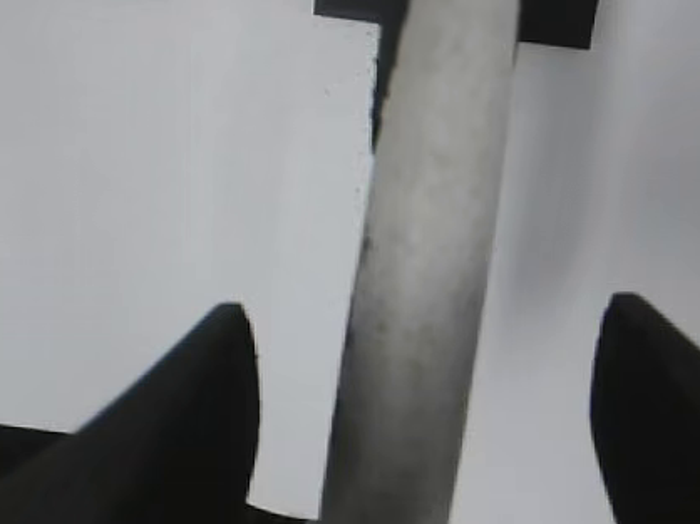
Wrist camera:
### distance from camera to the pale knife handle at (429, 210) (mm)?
roughly 98 millimeters

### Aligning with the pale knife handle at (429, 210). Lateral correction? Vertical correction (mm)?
0 millimeters right, 31 millimeters up

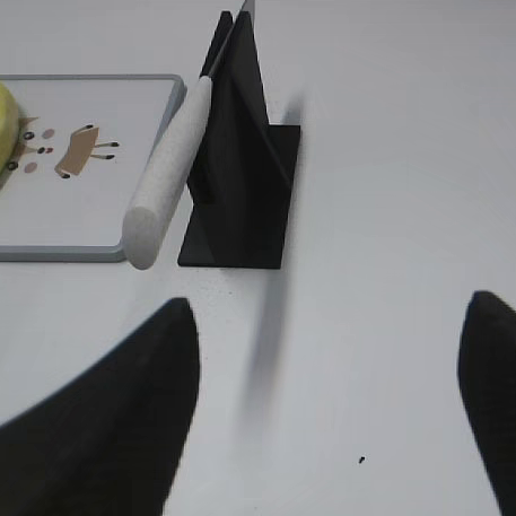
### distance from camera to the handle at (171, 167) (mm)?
roughly 279 millimeters

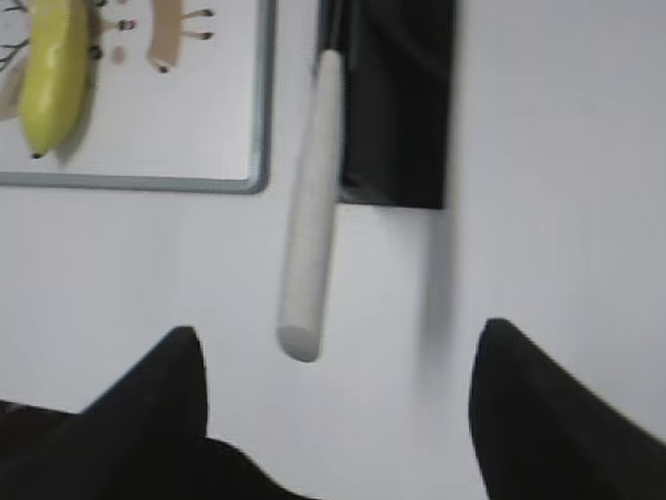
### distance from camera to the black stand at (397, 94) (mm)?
roughly 373 millimeters

